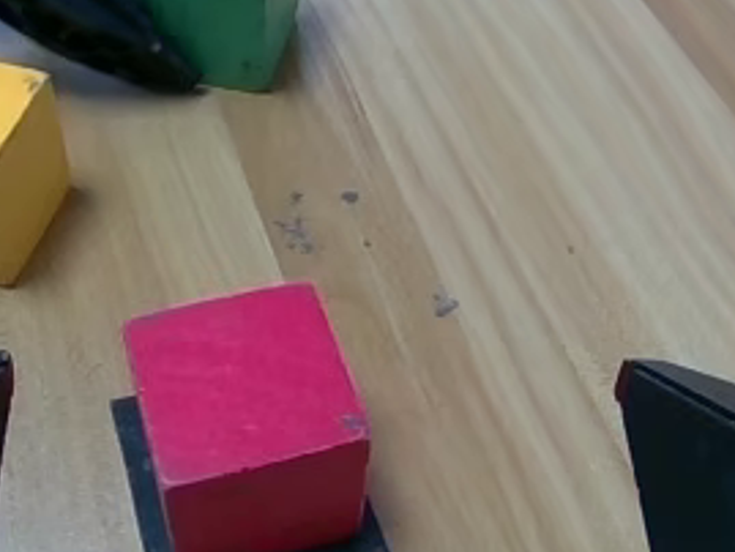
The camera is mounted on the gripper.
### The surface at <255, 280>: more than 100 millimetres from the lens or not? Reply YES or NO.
YES.

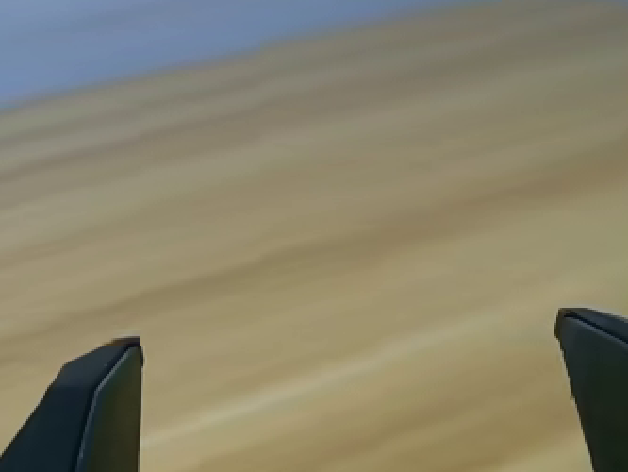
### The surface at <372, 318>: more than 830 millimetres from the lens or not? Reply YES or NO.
NO.

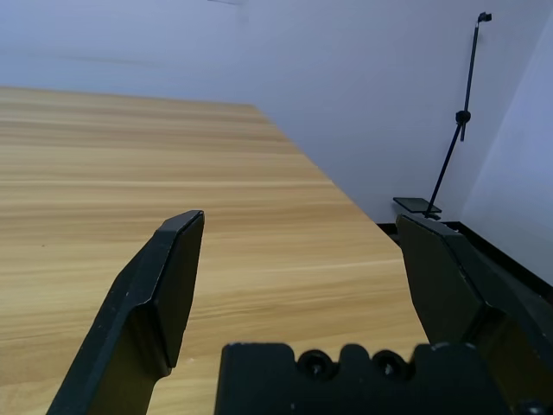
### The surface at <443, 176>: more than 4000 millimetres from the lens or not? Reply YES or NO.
NO.

